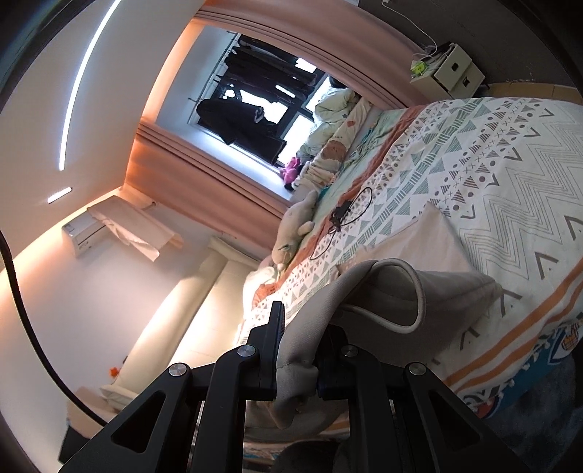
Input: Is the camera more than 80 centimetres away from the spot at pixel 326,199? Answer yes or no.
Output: Yes
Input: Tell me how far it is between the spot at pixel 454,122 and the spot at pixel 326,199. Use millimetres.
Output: 1203 millimetres
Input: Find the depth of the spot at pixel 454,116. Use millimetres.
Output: 486 millimetres
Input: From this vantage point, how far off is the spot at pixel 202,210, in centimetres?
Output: 211.4 centimetres
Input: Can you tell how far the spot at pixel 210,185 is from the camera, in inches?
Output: 76.8 inches
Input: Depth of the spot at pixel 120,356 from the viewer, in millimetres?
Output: 1101 millimetres
